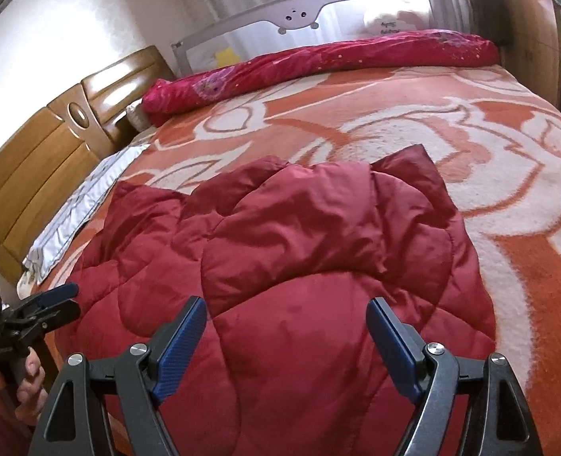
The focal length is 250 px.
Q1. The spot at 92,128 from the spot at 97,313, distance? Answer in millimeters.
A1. 1339 millimeters

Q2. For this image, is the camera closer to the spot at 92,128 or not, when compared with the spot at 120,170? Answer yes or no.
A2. no

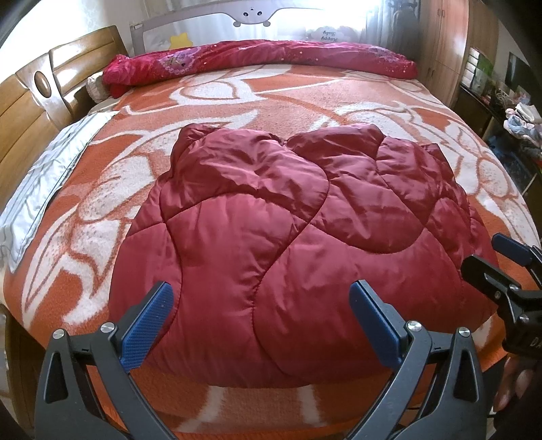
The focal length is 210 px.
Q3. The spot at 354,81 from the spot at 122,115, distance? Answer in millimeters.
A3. 933 millimeters

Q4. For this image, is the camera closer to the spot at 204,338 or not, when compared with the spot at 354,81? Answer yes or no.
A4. yes

